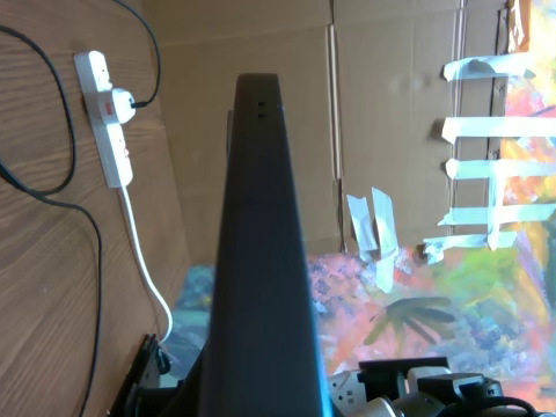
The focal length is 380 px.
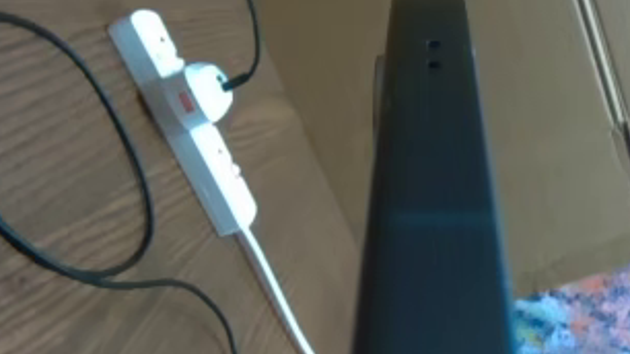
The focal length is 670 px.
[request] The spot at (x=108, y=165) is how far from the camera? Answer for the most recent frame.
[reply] ~52.4 cm
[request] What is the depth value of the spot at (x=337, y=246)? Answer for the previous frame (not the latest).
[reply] ~109.7 cm
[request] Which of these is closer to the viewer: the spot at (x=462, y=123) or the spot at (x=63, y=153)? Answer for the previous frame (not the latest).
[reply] the spot at (x=63, y=153)
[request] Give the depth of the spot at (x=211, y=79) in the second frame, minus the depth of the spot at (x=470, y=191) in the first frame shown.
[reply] -44.7 cm
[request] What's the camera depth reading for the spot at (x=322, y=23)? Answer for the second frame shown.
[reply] ~98.0 cm
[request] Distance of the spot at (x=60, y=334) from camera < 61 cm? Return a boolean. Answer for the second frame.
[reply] true
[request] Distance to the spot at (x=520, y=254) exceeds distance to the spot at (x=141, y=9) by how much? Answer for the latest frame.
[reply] ~33.7 cm
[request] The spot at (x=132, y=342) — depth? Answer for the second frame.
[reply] ~47.1 cm
